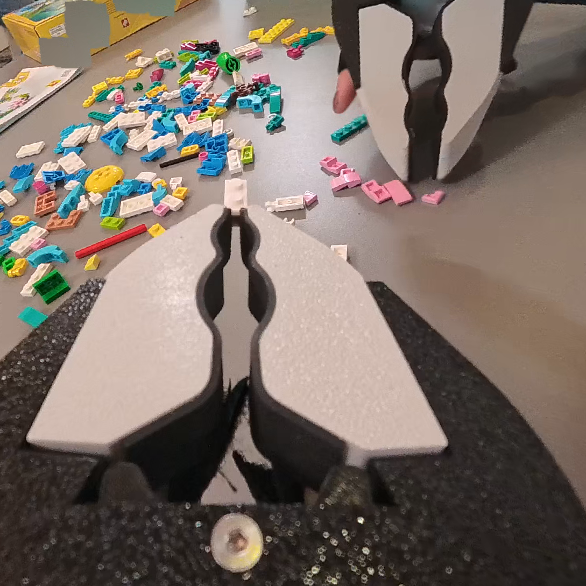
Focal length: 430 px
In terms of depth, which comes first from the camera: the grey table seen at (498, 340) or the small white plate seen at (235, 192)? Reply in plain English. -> Comparing how far the grey table seen at (498, 340) and the small white plate seen at (235, 192) are from the camera, the nearer is the small white plate.
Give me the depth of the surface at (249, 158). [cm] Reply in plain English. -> The range from the camera to the surface at (249, 158) is 28.3 cm.
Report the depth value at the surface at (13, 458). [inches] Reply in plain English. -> From where the picture was taken, the surface at (13, 458) is about 2.3 in away.
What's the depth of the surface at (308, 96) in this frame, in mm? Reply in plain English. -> The range from the camera to the surface at (308, 96) is 331 mm.
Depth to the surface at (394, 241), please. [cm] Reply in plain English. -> Looking through the camera, the surface at (394, 241) is about 22.3 cm away.
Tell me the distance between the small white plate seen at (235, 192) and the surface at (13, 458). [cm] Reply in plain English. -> Measured point to point, the small white plate seen at (235, 192) and the surface at (13, 458) are 9.5 cm apart.
